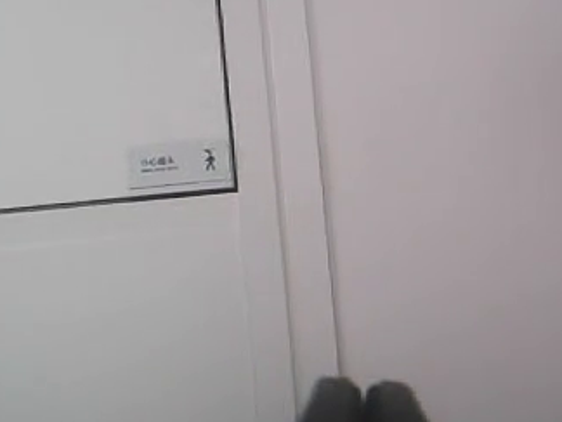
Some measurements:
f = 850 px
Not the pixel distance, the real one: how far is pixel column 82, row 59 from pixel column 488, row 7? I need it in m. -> 0.494 metres
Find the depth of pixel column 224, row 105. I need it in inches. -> The depth is 40.3 inches.
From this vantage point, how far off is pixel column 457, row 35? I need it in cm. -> It's about 93.6 centimetres away.
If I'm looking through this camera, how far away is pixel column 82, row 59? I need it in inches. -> Pixel column 82, row 59 sits about 42.4 inches away.
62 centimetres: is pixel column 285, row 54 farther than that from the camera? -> Yes.
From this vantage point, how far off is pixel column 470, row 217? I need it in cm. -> 92.9 centimetres or so.
